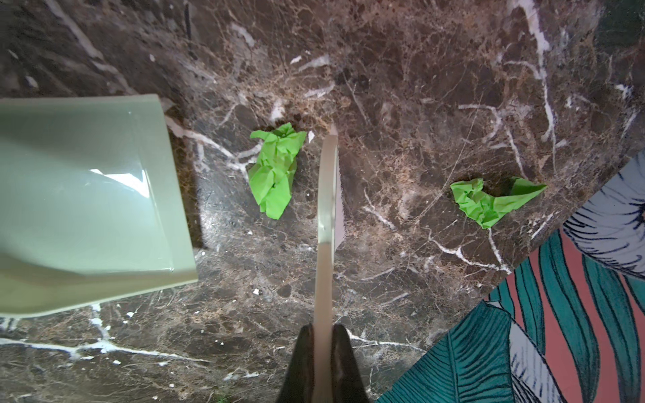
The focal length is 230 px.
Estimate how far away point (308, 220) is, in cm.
21.6
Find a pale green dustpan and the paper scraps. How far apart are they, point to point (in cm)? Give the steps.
Pale green dustpan: at (87, 195), depth ≈ 15.6 cm
Paper scraps: at (275, 170), depth ≈ 17.2 cm
Gap in the image plane ≈ 12.8 cm
Depth gap = 17.2 - 15.6 = 1.6 cm
Distance = sqrt(gap in the image plane^2 + depth gap^2) = sqrt(12.8^2 + 1.6^2) = 12.9 cm
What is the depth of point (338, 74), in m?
0.17
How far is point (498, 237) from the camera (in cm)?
29.3
